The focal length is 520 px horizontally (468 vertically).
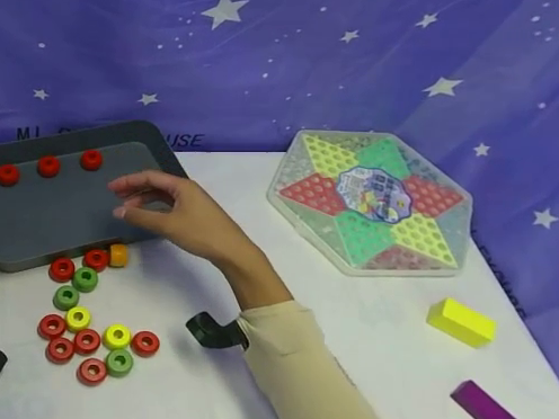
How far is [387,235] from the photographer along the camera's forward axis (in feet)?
2.46

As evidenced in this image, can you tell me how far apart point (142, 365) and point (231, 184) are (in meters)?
0.31

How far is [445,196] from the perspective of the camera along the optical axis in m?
0.83

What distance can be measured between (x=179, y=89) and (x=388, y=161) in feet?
1.14

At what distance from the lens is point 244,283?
1.559 feet

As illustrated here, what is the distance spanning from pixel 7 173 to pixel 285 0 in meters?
0.38

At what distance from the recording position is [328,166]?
792 millimetres

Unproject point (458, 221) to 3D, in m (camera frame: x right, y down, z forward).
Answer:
(0.226, 0.019, 0.805)

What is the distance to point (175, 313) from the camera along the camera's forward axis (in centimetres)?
56.9

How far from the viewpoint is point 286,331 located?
18.57 inches

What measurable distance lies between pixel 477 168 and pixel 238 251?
47.7 cm

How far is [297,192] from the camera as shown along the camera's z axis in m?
0.74

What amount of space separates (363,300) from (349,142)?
0.28m

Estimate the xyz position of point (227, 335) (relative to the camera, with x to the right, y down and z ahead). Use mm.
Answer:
(-46, 131, 491)

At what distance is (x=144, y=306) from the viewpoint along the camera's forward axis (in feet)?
1.84

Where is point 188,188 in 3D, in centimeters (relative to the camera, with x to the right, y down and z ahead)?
(-8.4, -2.3, 49.6)

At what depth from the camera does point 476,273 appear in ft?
2.50

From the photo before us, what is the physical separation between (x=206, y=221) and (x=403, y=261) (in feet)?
1.09
